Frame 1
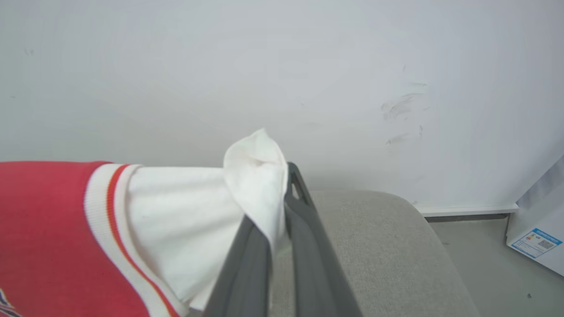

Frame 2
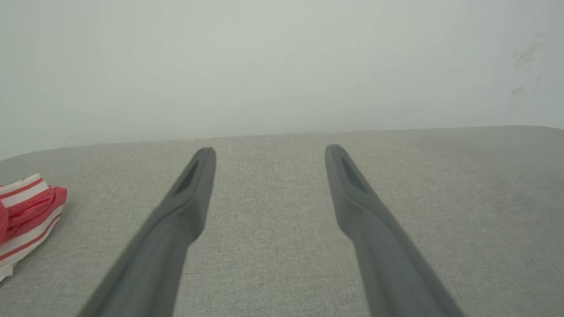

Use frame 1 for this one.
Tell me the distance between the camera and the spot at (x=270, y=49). 41.3 cm
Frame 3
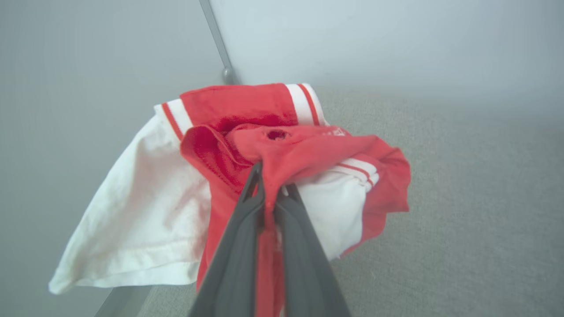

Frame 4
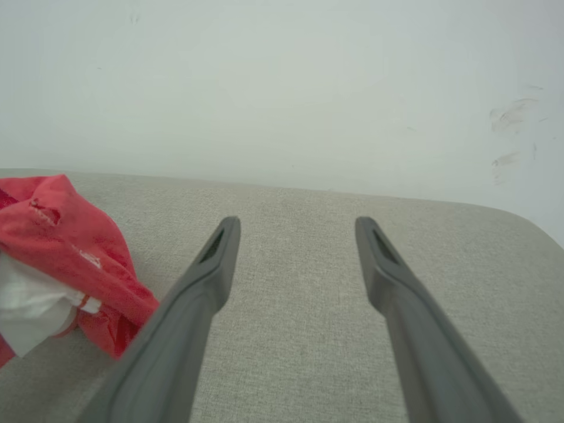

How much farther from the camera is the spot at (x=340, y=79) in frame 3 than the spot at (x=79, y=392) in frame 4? 34.0 cm
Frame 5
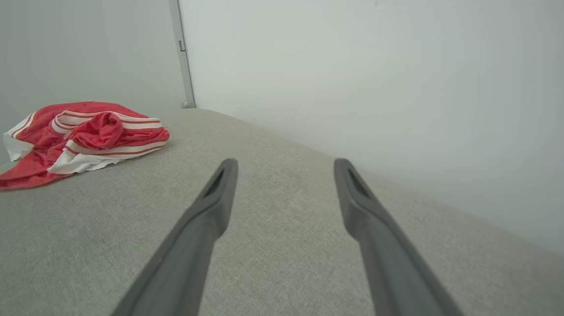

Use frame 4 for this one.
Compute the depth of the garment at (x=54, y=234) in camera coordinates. 16.6 cm
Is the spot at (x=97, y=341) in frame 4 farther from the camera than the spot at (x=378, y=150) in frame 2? no
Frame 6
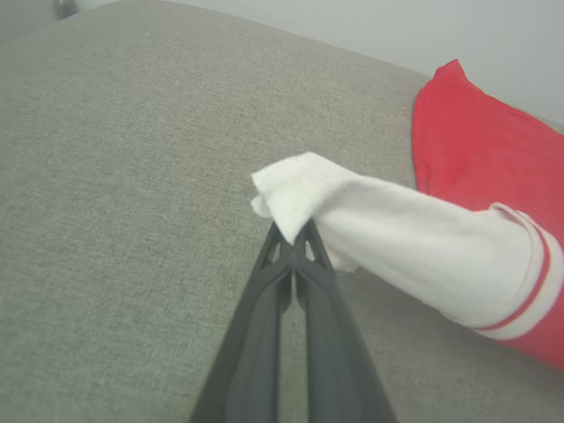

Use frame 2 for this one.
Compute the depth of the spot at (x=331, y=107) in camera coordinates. 65.3 cm
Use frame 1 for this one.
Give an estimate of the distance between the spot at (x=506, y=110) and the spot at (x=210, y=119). 66.6 cm
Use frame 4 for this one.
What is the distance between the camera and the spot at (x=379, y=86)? 52.7 cm
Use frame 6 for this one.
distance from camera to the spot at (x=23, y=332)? 13.5 cm
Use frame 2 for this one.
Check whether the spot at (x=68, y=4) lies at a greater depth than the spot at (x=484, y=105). no
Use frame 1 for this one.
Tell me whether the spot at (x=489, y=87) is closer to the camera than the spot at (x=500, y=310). yes
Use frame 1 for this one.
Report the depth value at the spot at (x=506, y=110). 51.1 cm
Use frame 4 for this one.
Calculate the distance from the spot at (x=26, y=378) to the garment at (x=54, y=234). 14.0 cm
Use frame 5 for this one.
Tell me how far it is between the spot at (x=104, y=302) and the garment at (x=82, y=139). 24.6 cm
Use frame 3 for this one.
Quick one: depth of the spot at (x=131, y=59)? 38.6 cm
